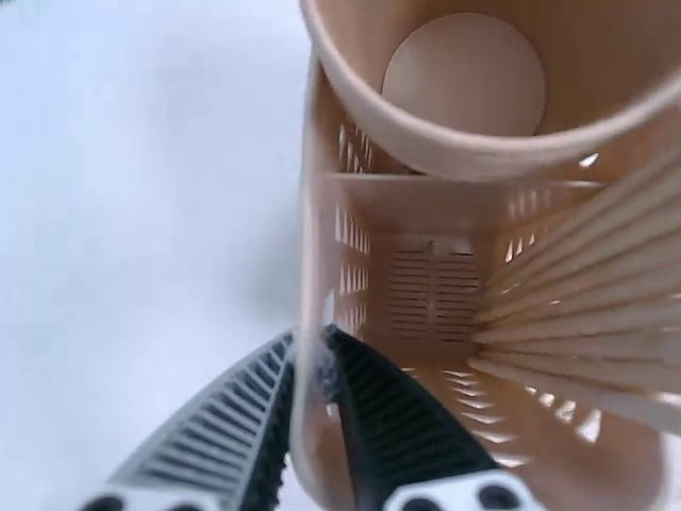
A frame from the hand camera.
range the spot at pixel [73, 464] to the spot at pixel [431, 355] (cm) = 22.5
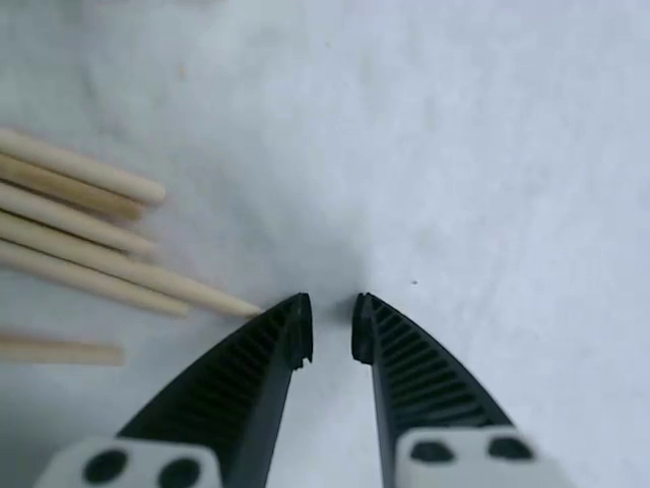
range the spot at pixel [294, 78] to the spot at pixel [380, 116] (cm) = 2.7
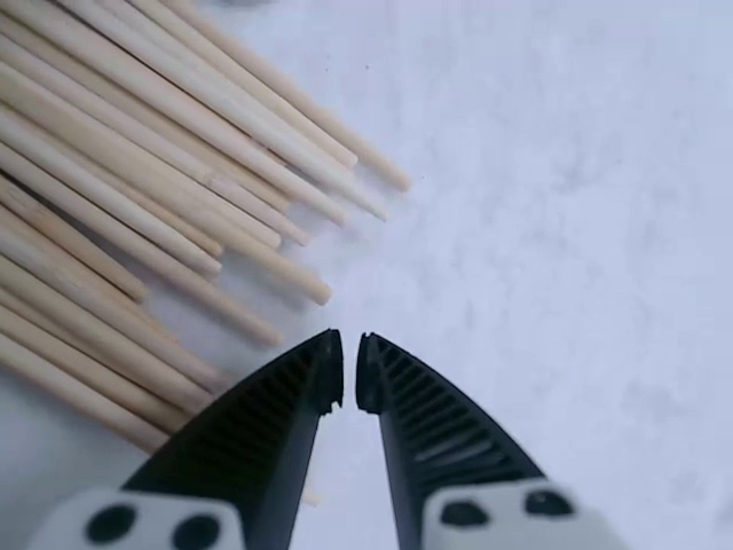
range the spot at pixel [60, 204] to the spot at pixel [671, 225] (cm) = 19.9
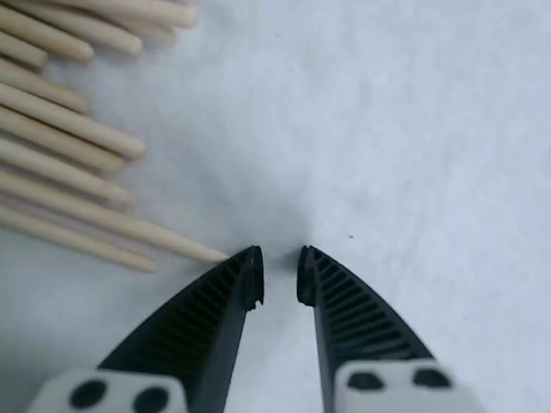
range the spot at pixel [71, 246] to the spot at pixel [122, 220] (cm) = 1.9
